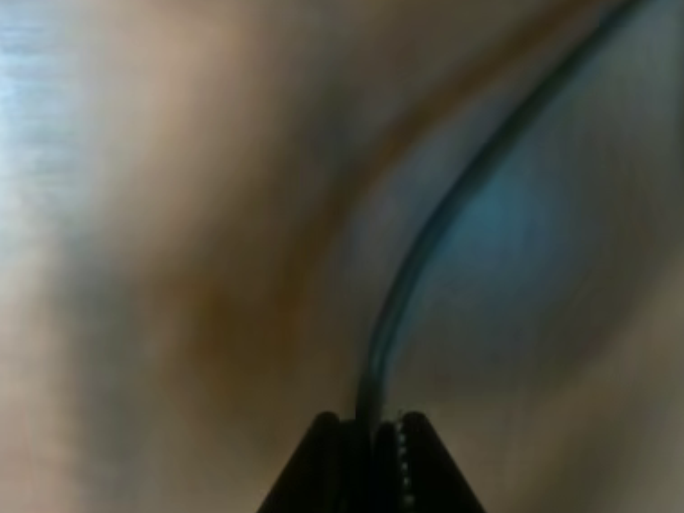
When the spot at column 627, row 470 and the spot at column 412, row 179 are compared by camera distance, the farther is the spot at column 627, row 470.
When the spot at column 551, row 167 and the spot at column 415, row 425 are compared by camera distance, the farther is the spot at column 551, row 167.
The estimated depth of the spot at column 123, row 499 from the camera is 10.8 cm.
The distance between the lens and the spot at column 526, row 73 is 10.6 cm.
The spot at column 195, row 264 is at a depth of 9.7 cm.
